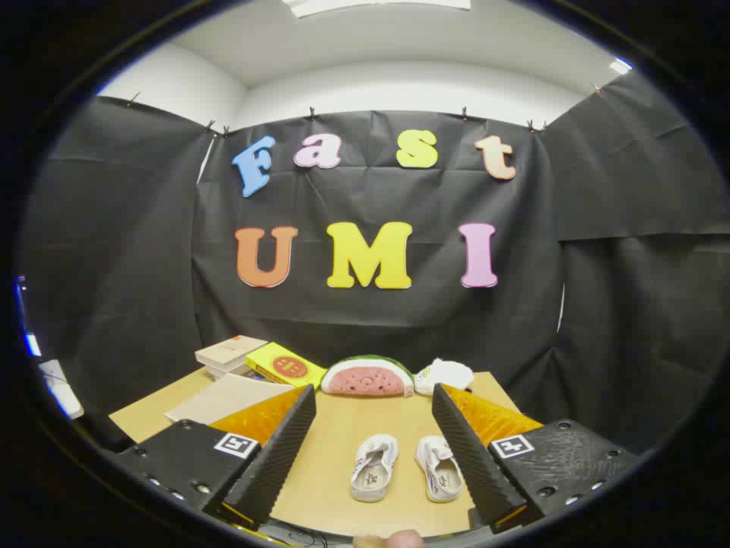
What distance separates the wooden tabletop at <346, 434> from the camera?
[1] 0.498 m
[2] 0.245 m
[1]
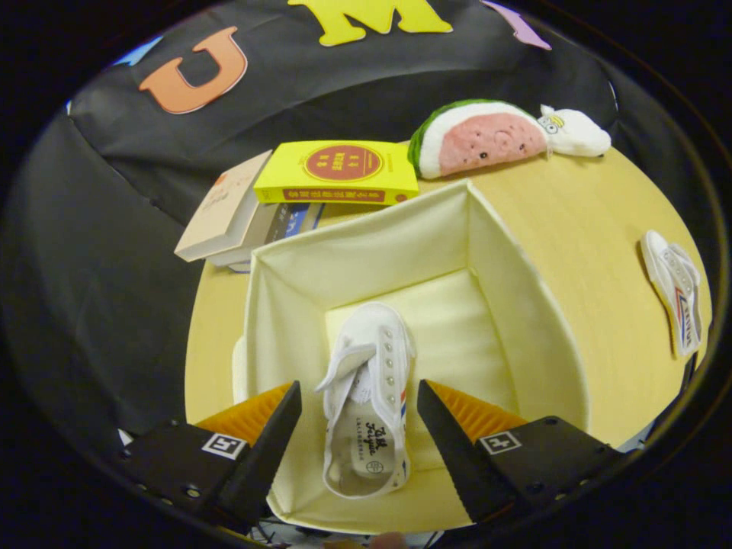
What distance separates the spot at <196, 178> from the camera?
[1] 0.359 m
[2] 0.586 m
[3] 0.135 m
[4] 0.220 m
[2]
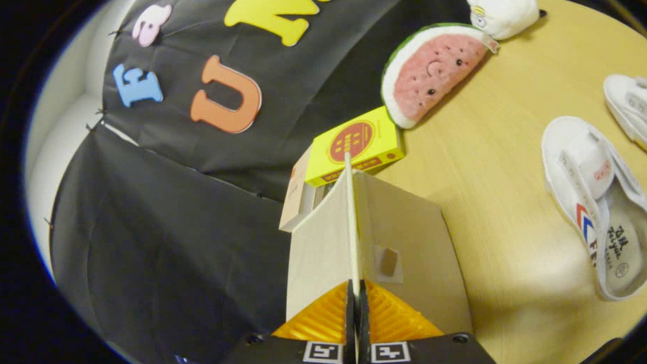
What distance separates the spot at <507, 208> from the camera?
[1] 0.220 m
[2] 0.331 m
[1]
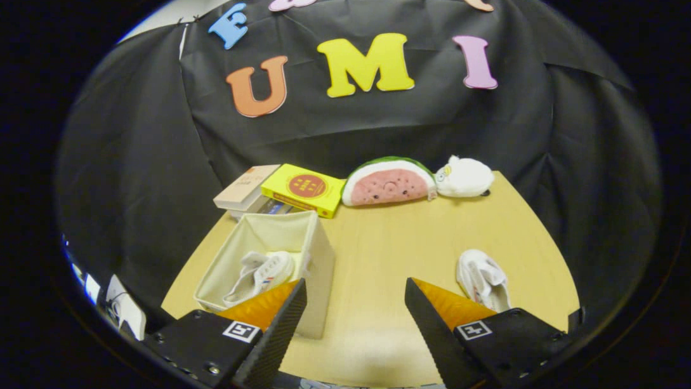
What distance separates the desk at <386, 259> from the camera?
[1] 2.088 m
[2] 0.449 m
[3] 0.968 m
[2]
